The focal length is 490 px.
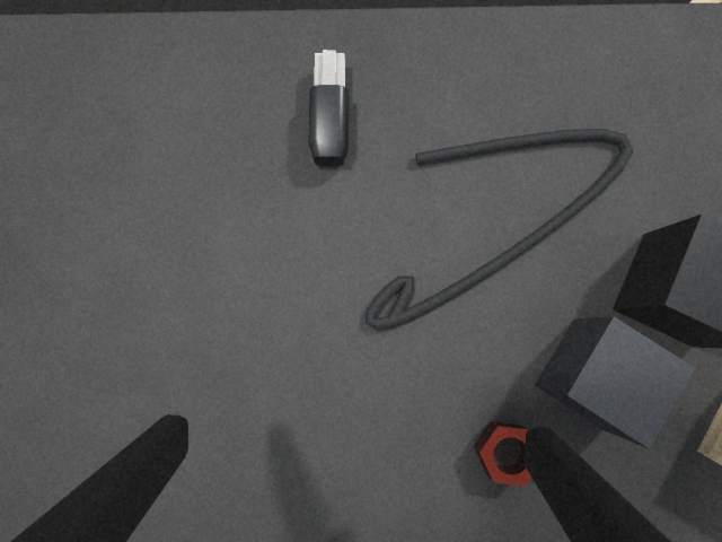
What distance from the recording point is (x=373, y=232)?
0.629ft

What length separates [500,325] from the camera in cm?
18.7

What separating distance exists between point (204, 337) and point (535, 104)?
0.160 meters

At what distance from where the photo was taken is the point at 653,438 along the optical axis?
15.3cm

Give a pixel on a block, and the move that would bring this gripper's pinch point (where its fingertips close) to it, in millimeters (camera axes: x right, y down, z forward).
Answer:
(615, 378), offset (82, -8, 33)

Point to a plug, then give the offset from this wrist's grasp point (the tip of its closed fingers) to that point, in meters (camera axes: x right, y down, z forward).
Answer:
(328, 110), offset (-0.011, -0.103, 0.059)

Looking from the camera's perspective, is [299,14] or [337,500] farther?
[299,14]

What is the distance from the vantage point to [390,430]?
0.599 ft

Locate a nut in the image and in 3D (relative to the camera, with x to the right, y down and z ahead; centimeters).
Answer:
[486,449], at (4.4, 6.3, 17.2)

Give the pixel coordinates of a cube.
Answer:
[678, 282]

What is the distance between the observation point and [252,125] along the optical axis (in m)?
0.197

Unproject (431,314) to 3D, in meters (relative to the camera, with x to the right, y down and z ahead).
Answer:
(0.027, 0.017, 0.188)

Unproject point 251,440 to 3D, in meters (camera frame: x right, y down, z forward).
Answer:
(-0.041, 0.063, 0.182)

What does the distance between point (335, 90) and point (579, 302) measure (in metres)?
0.123

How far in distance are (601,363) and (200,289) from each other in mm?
145

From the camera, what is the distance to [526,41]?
0.661ft

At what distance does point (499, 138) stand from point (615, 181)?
4.9cm

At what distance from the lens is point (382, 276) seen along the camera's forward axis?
190 millimetres

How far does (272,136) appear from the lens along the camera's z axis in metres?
0.197
